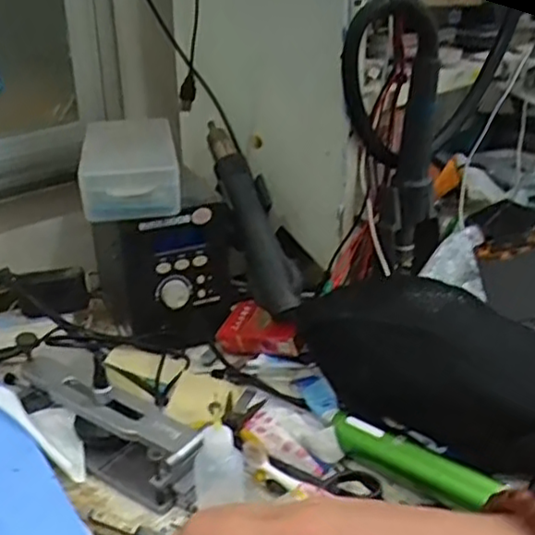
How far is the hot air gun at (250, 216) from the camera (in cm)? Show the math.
Opposite edges: (208, 122), (288, 311)
Real span ≈ 21.1 cm
Span in pixels = √((288 - 208)² + (311 - 122)²) = 205 px
Focal length ≈ 670 px
Depth = focal length · real span / span in pixels = 670 · 21.1 / 205 = 69.0 cm
